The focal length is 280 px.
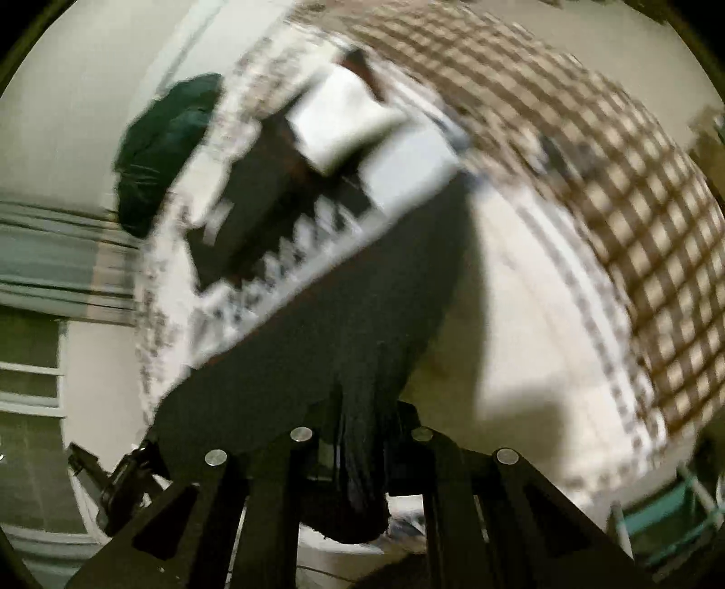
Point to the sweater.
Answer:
(326, 326)

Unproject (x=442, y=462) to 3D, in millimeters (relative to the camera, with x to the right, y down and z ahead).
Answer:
(20, 38, 60)

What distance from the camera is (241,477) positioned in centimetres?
6.1

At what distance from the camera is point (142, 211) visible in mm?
1242

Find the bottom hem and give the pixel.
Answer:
(357, 475)

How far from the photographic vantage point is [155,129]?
97.9 centimetres

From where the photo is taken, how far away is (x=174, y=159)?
43.03 inches

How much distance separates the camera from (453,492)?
0.048m

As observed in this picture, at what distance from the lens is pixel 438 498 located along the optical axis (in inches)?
1.86

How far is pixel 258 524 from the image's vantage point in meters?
0.040

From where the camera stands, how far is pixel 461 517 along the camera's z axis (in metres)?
0.041

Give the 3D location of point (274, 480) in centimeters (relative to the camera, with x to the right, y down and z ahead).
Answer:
(-2.1, 4.2, 5.6)
